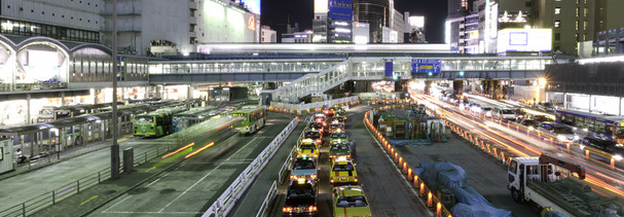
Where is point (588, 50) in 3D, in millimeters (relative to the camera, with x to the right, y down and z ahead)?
(46276, -9554, 67837)

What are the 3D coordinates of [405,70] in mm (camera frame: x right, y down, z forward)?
(16017, -6420, 72618)

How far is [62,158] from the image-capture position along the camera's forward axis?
1269 inches

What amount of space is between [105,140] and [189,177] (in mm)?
18063

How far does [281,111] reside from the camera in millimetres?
62120

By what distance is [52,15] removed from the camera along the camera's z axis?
266 feet

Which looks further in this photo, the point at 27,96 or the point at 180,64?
the point at 180,64

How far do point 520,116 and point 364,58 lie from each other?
30698mm

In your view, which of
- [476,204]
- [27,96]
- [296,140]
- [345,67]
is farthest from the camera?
[345,67]

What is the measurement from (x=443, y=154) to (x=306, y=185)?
15.9m

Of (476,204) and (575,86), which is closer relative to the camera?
(476,204)

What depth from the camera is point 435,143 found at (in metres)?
35.9

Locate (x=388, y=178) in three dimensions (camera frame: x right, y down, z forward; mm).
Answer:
(4275, 3832, 24000)

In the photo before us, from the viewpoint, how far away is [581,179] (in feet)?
70.2

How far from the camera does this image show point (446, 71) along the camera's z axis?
75.1 meters

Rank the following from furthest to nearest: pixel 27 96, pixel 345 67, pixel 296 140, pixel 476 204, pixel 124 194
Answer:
pixel 345 67, pixel 27 96, pixel 296 140, pixel 124 194, pixel 476 204

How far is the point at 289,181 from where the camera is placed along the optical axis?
23.4 m

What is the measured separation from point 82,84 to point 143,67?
17022 mm

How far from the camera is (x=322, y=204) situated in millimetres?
19418

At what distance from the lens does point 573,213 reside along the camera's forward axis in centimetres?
1356

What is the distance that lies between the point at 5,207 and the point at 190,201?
760cm

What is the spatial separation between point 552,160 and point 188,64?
228ft

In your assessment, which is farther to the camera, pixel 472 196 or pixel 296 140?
pixel 296 140
